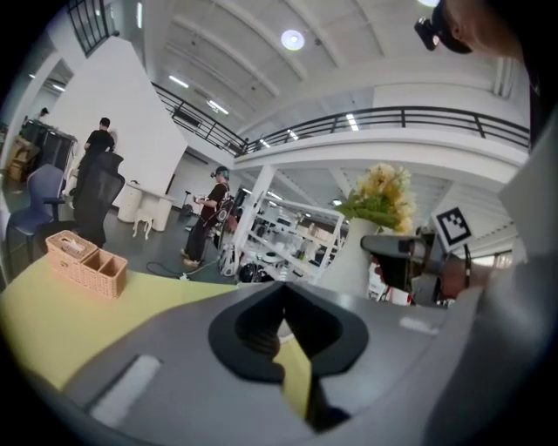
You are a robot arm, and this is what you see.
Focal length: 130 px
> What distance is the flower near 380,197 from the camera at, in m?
0.19m, roughly.
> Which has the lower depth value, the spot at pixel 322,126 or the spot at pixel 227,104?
The nearer one is the spot at pixel 322,126.
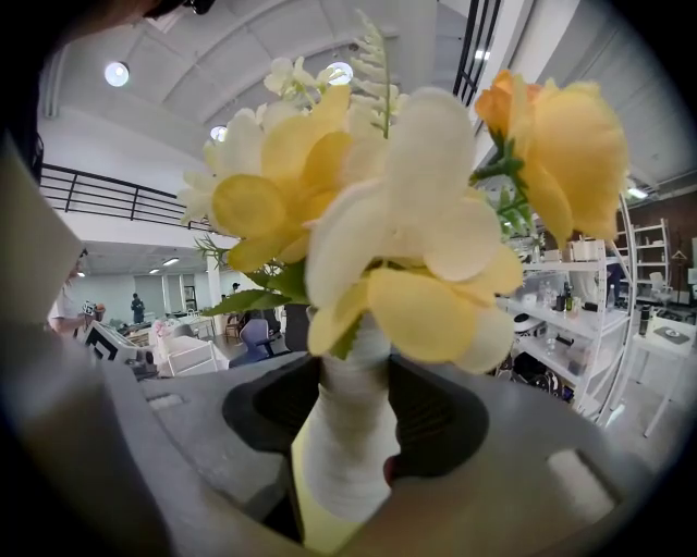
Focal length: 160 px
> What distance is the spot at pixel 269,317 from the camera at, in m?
3.60m, roughly.
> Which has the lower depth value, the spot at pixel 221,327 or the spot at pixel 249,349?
The nearer one is the spot at pixel 249,349.
